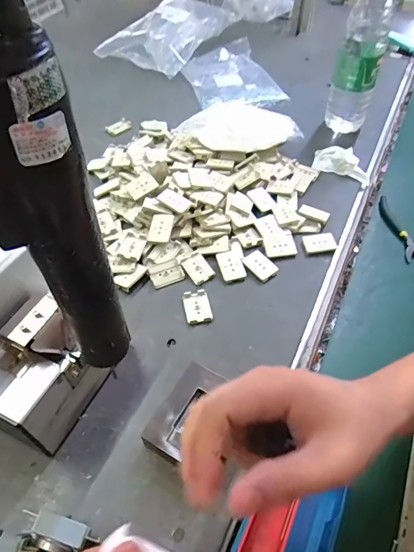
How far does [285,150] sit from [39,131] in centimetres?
50.6

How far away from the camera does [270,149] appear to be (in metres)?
0.593

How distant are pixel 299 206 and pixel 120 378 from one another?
0.317m

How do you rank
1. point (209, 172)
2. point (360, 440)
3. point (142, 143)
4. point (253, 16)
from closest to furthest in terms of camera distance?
1. point (360, 440)
2. point (209, 172)
3. point (142, 143)
4. point (253, 16)

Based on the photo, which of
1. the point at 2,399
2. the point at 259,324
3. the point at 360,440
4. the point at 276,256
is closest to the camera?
the point at 360,440

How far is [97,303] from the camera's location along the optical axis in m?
0.234

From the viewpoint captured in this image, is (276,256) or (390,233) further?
(390,233)

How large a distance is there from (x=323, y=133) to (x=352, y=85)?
0.266 feet

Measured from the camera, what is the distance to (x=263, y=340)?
41.8cm

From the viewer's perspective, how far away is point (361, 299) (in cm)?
49.1

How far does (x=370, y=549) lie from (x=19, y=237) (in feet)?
1.170

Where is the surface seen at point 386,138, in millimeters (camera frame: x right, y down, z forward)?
(320, -244, 718)

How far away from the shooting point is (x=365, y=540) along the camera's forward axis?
334 mm

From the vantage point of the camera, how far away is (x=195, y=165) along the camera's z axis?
57.5cm

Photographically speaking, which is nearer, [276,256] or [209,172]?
[276,256]

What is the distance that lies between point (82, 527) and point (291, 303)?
283 mm

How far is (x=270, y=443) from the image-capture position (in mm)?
224

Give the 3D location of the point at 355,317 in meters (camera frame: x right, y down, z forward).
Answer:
(0.175, 0.049, 0.475)

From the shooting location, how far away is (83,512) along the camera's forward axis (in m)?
0.319

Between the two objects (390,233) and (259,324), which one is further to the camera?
(390,233)

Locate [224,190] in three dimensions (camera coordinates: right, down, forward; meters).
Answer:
(0.023, -0.112, 0.532)

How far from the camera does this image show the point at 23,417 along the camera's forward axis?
28.8 centimetres

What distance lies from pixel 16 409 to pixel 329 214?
41.7 cm
